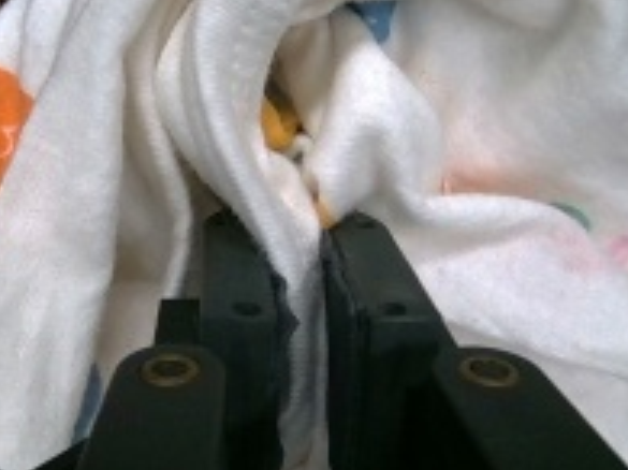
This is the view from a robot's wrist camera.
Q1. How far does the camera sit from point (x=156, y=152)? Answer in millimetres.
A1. around 109 mm

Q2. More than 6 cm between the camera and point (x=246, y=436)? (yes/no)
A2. yes

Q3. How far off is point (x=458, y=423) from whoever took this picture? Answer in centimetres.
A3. around 6.9 cm

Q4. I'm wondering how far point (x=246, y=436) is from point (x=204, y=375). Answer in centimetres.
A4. around 1.4 cm

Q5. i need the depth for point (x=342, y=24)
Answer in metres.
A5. around 0.123 m

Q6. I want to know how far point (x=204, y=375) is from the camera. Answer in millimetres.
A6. around 74 mm

